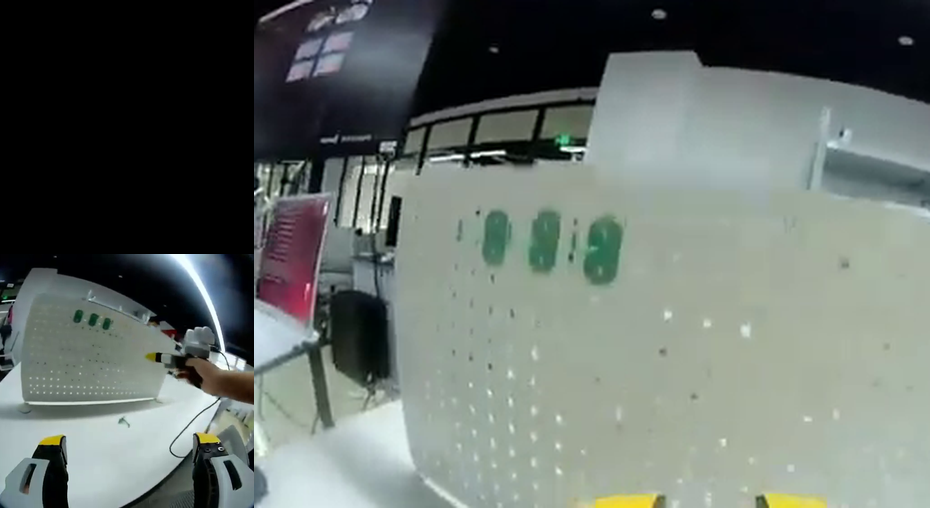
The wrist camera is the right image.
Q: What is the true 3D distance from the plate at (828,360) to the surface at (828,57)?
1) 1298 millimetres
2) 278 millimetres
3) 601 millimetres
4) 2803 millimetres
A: 4
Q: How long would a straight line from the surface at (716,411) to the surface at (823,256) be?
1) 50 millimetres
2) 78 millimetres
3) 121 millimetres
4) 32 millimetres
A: 3
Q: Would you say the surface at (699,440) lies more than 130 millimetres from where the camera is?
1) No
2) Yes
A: 2
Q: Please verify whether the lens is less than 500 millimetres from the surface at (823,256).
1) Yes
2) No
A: 1
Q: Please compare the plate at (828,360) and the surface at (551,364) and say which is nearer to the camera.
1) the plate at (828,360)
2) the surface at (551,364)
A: 1
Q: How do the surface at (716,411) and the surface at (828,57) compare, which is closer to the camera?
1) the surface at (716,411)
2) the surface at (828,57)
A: 1
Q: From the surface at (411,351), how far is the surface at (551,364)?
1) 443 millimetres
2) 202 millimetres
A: 2
